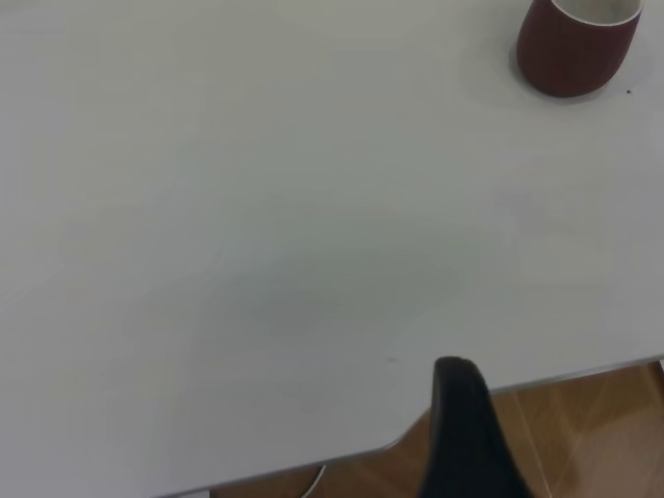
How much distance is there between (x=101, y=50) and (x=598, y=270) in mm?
496

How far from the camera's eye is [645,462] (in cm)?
129.3

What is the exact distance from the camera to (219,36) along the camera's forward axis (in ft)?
2.05

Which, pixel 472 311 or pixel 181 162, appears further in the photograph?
pixel 181 162

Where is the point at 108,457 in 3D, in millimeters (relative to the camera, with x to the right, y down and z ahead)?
(-164, 143, 456)

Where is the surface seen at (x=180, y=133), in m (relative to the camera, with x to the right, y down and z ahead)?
(-0.144, -0.111, 0.576)

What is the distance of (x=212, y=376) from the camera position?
48.1 centimetres

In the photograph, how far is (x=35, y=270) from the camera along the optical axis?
51.8cm

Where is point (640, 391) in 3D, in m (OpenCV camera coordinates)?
(0.636, 0.286, 1.355)

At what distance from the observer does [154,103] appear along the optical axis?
0.59 m

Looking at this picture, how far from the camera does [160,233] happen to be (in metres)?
0.53

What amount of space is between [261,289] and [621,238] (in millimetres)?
301

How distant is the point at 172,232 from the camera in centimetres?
53.3

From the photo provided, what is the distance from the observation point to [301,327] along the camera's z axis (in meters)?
0.50

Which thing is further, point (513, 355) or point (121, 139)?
point (121, 139)

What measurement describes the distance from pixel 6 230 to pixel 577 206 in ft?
1.57

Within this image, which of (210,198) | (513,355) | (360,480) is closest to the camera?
(513,355)

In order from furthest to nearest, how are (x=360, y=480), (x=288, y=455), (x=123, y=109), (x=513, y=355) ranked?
1. (x=360, y=480)
2. (x=123, y=109)
3. (x=513, y=355)
4. (x=288, y=455)

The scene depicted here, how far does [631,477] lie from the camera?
1.28 m

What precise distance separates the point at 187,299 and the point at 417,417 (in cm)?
20.2

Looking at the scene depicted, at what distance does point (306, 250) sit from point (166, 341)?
132mm

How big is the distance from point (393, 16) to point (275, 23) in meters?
0.12

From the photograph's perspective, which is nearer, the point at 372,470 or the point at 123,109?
the point at 123,109
